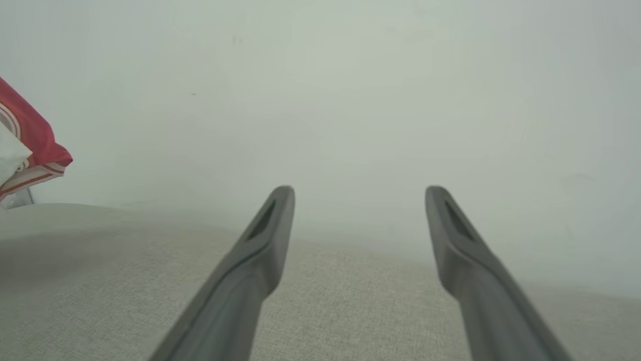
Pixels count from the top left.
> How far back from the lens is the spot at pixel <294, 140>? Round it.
Approximately 59 cm.
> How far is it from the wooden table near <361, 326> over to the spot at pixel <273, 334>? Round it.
I can't spot any wooden table.
